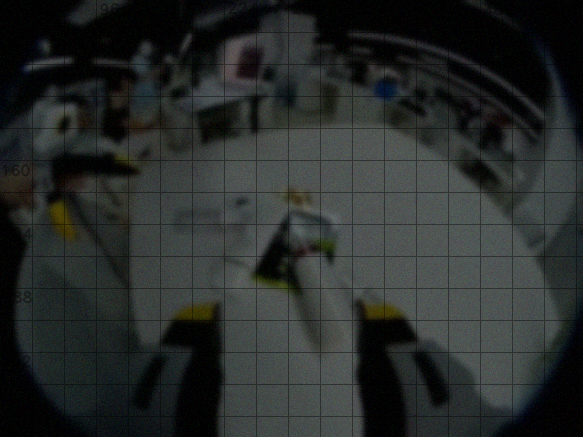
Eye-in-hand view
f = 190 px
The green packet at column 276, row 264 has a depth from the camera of 26.6 centimeters.
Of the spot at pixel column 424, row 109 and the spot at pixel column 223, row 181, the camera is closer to the spot at pixel column 223, row 181.
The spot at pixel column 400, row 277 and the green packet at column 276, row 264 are 19.9 centimeters apart.
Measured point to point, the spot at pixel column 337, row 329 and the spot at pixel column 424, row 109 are 260.8 centimeters apart.
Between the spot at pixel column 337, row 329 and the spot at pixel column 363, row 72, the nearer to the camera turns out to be the spot at pixel column 337, row 329.
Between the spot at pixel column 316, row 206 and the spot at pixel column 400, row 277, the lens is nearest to the spot at pixel column 400, row 277.
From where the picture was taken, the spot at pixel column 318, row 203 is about 37.0 centimeters away.
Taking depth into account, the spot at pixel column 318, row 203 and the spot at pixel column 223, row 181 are 20.9 centimeters apart.
